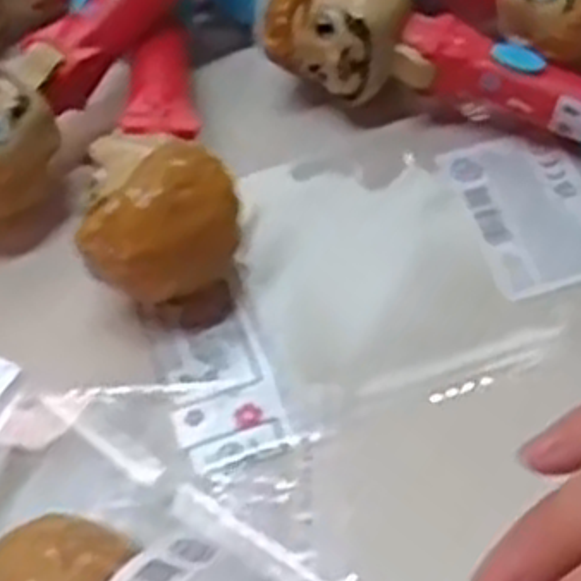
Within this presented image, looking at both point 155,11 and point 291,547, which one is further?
point 155,11

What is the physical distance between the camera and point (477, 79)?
0.38 metres

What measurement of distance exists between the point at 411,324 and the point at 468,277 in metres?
0.02

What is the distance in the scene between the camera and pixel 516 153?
38.4 cm

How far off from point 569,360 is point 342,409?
65mm

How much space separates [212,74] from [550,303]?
14.1cm

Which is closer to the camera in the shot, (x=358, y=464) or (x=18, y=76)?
(x=358, y=464)

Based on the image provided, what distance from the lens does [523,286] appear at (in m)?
0.36

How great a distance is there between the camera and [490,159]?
38.3cm

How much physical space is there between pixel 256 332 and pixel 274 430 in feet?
0.10

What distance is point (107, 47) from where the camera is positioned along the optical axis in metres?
0.38

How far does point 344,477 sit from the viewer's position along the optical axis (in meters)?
0.33

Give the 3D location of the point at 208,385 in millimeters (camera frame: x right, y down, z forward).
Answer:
(-22, 26, 344)

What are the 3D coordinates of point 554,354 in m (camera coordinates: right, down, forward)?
(0.073, 0.018, 0.341)

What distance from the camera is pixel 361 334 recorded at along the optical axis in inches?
13.94

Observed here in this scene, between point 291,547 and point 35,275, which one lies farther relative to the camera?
point 35,275

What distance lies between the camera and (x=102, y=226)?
0.34 metres

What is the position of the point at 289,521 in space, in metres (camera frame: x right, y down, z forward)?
(0.000, 0.059, 0.319)

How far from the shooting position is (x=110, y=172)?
343 mm

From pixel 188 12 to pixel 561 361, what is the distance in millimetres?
179

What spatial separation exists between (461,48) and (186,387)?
13.2cm
